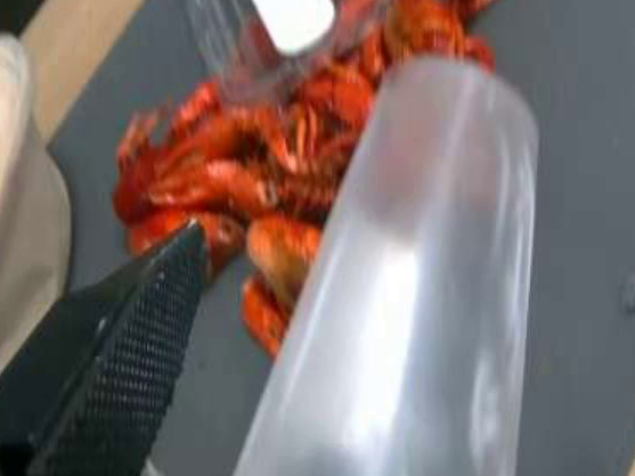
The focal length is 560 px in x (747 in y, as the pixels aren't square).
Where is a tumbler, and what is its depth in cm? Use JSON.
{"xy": [408, 303], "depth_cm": 13.5}
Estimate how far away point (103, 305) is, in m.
0.084
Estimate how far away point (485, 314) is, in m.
0.142
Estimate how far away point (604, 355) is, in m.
0.184
